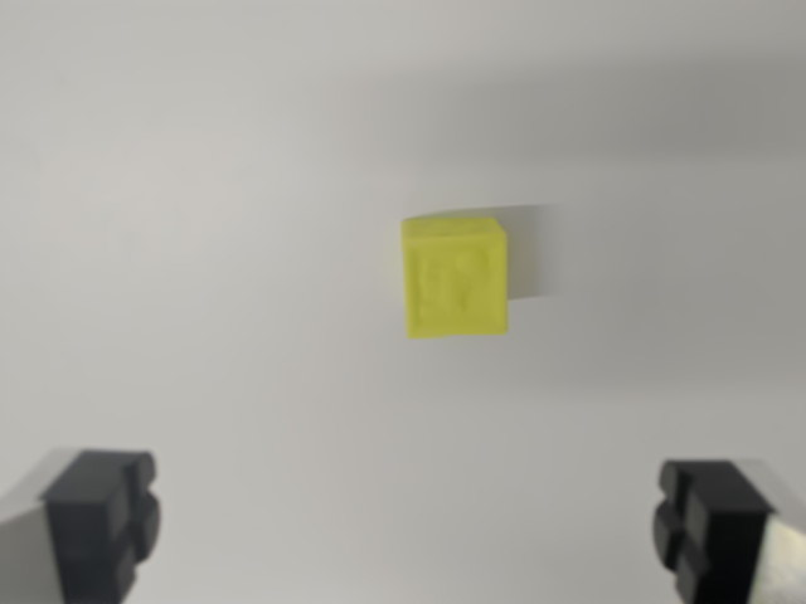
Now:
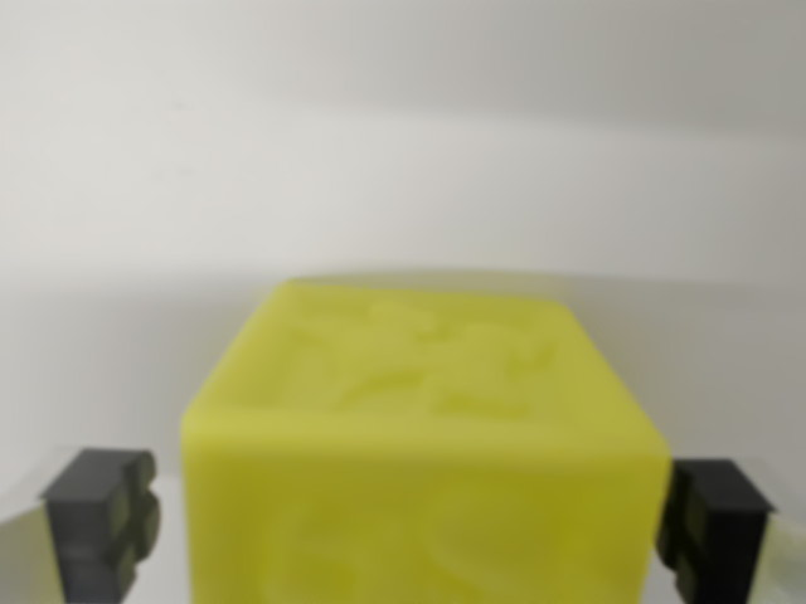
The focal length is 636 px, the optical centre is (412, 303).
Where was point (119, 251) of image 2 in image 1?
[351, 214]
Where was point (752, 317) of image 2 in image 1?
[556, 211]
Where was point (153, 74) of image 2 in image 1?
[361, 158]
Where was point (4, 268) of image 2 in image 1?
[315, 224]
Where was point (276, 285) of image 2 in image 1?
[401, 219]
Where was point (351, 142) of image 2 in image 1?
[422, 171]
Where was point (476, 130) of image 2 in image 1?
[460, 162]
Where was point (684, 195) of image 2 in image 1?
[527, 175]
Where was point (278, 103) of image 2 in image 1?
[399, 162]
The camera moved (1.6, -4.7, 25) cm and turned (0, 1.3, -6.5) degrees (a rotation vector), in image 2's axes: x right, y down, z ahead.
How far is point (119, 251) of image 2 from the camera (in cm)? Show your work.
Same point in image 1: (351, 214)
Lens distortion: small
Without the rotation = (351, 214) rotated by (0, -1.3, 6.5) degrees = (347, 207)
Shift in x = 347 - 119 = 228 px
Pixels from centre = 347 - 412 = -65 px
Depth = (focal length · move right - pixels from centre · move ahead) / shift = (636 · 1.6 - (-65) · 25) / 228 = (1017.6 - (-1625)) / 228 = 2642.6 / 228 = 11.6 cm
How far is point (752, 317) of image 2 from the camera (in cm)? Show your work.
Same point in image 1: (556, 211)
Lens distortion: small
Without the rotation = (556, 211) rotated by (0, -1.3, 6.5) degrees = (550, 227)
Shift in x = 550 - 752 = -202 px
Pixels from centre = 550 - 412 = 138 px
Depth = (focal length · move right - pixels from centre · move ahead) / shift = (636 · 1.6 - 138 · 25) / (-202) = (1017.6 - 3450) / (-202) = -2432.4 / (-202) = 12.0 cm
